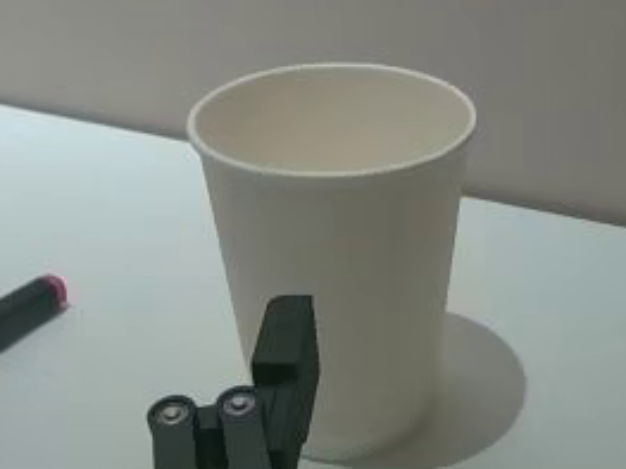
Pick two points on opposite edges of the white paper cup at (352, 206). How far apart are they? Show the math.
Actual span ≈ 13.0 cm
Edge pixels: (317, 65), (409, 430)
Span in the image = √((409 - 317)² + (430 - 65)²) = 376 px
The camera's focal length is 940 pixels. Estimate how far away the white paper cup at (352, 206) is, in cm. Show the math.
Distance = focal length × actual span / span in the image = 940 × 13.0 / 376 = 32.5 cm
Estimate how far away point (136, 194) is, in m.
0.48
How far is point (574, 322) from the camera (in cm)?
38.5
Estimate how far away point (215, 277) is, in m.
0.41
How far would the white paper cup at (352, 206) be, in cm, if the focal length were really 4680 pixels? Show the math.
Distance = focal length × actual span / span in the image = 4680 × 13.0 / 376 = 161.8 cm
